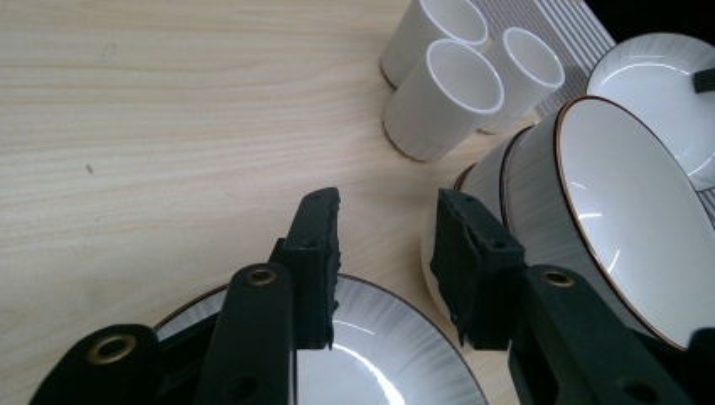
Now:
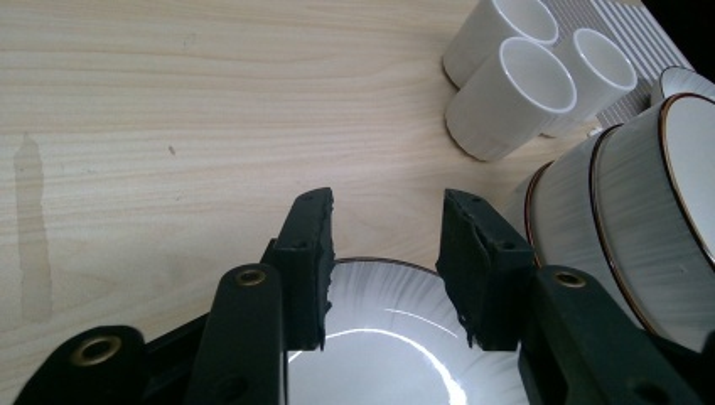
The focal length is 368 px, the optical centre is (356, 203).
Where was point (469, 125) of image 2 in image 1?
[404, 127]
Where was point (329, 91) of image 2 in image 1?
[262, 99]
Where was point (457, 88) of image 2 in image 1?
[395, 89]
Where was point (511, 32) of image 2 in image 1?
[440, 35]
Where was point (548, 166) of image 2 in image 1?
[472, 167]
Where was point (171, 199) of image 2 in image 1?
[89, 221]
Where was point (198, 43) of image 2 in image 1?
[118, 54]
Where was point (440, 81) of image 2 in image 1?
[379, 83]
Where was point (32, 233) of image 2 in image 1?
out of view
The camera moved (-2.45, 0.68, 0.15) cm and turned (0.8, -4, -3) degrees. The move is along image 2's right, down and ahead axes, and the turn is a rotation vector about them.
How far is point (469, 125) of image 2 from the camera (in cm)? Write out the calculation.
Match in image 1: (404, 127)
Lens distortion: small
With the camera's turn undone = (404, 127) rotated by (-0.8, 4, 3) degrees = (434, 135)
Disparity in x = 434 - 469 = -35 px
Pixels from centre = 434 - 356 = 78 px
Depth = (focal length * move right - pixels from centre * move ahead) / disparity = (368 * (-2.45) - 78 * 0.15) / (-35) = (-901.6 - 11.7) / (-35) = -913.3 / (-35) = 26.1 cm
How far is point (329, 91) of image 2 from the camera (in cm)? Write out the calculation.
Match in image 1: (262, 99)
Lens distortion: small
With the camera's turn undone = (262, 99) rotated by (-0.8, 4, 3) degrees = (295, 102)
Disparity in x = 295 - 329 = -34 px
Pixels from centre = 295 - 356 = -61 px
Depth = (focal length * move right - pixels from centre * move ahead) / disparity = (368 * (-2.45) - (-61) * 0.15) / (-34) = (-901.6 - (-9.15)) / (-34) = -892.45 / (-34) = 26.2 cm
